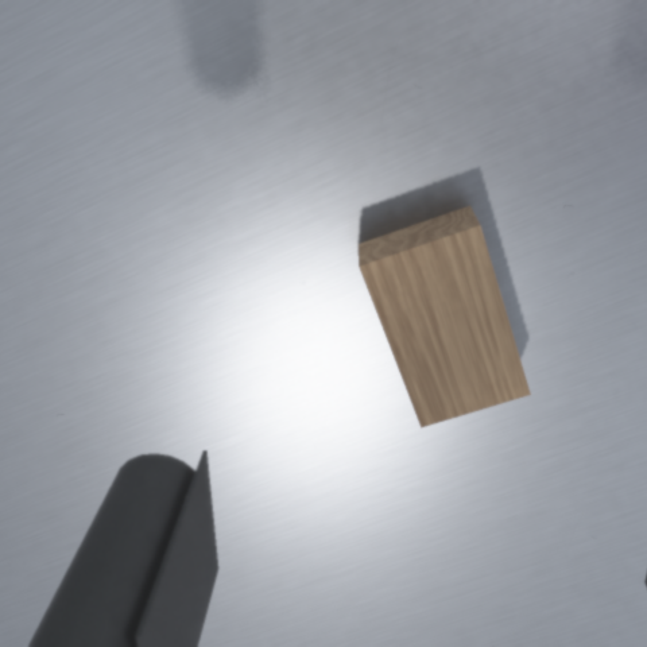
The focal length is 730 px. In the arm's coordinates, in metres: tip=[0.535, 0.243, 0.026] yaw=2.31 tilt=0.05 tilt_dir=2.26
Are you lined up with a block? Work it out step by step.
Block: pixel (444, 317)
Going straight down, the gripper lands at: (400, 310)
Gap right in the picture: about 0.011 m
Gap up in the picture: about -0.002 m
Picture right, in the arm's axes = (cos(yaw), sin(yaw)) = (cos(2.31), sin(2.31)) = (-0.674, 0.739)
Picture up, in the arm's axes = (-sin(yaw), cos(yaw)) = (-0.739, -0.674)
Move = gap right * picture right + gap up * picture up = 0.011 * (-0.674, 0.739) + (-0.002) * (-0.739, -0.674) = (-0.006, 0.009) m
New position = tip + move = (0.535, 0.243) + (-0.006, 0.009) = (0.529, 0.252) m
Length of the move = sqrt((-0.006)^2 + 0.009^2) = 0.011 m
Lined up (within 0.02 m)? 0.011 < 0.02, so yes
